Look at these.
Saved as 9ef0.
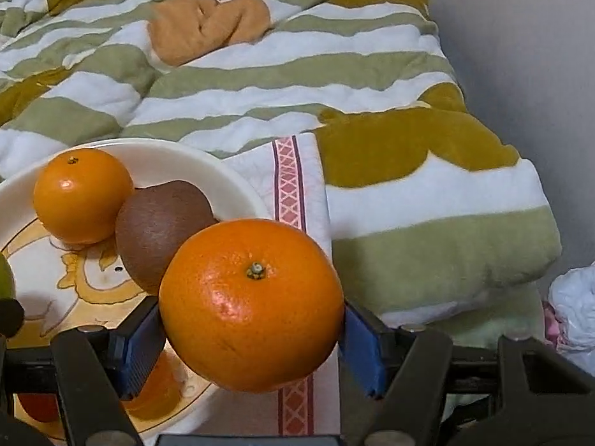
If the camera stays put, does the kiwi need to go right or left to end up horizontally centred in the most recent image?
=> Right
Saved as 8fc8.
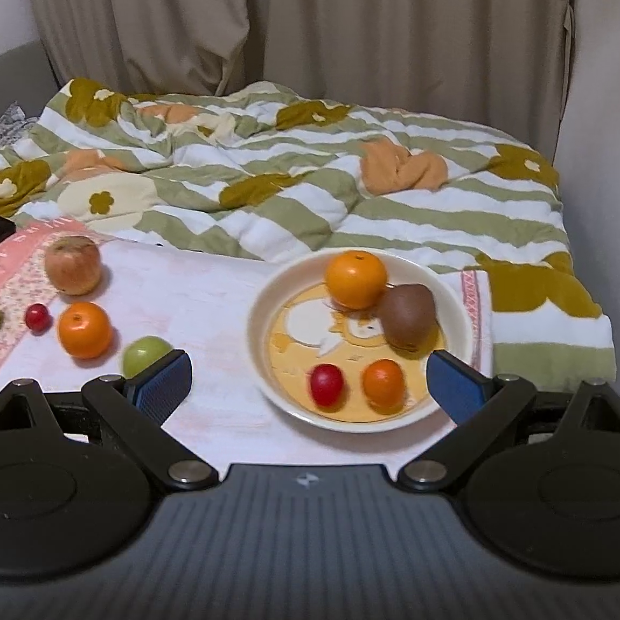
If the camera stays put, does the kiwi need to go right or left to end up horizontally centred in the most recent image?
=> Left
